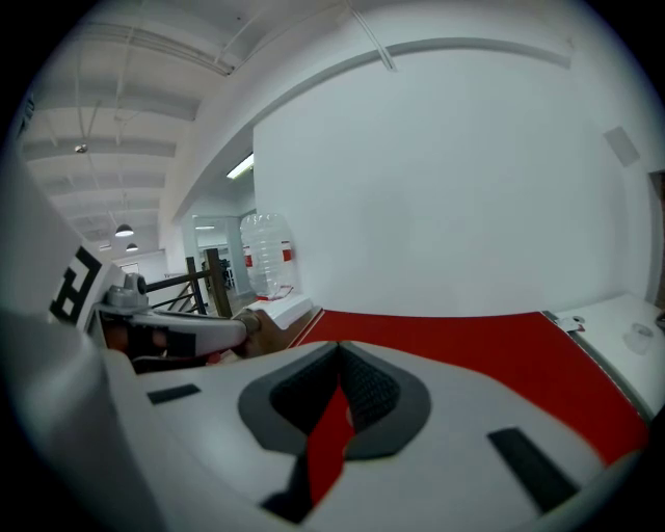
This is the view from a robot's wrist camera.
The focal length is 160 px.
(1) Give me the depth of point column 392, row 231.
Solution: 65.0 centimetres.
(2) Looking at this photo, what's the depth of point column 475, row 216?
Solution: 48.8 centimetres.
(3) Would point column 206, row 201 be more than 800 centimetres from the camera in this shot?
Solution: Nope.
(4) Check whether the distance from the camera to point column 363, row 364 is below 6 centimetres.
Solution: Nope.
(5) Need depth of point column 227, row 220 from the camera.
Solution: 387.1 centimetres.
